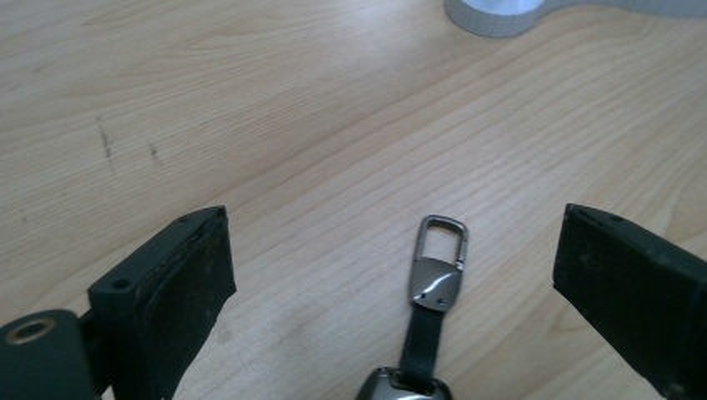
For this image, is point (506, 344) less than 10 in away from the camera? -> yes
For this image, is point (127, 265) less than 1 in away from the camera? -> no
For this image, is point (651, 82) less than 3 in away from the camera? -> no
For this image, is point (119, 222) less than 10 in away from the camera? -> yes
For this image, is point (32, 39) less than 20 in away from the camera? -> yes
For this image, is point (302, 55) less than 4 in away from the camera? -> no
